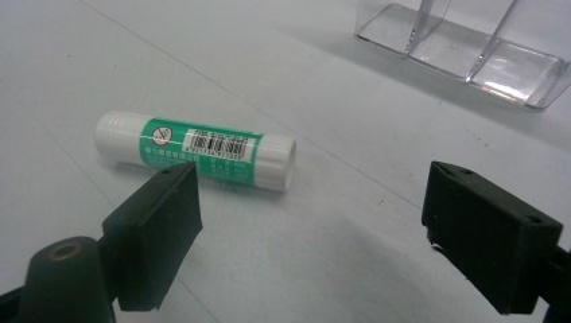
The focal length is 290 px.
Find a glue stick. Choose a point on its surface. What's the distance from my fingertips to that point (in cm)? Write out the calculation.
Where the fingertips would meet: pixel (307, 183), depth: about 11.2 cm
Glue stick: pixel (239, 156), depth: about 13.0 cm
Ahead = object depth - fingertip depth = 13.0 - 11.2 = 1.8 cm
Right of the fingertips: about -2.9 cm
Down from the fingertips: about -1.1 cm
Straight-line distance = sqrt(ahead^2 + right^2 + down^2) = sqrt(1.8^2 + (-2.9)^2 + (-1.1)^2) = 3.6 cm
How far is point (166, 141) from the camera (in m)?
0.134
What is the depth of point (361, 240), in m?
0.130
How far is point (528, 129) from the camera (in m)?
0.161
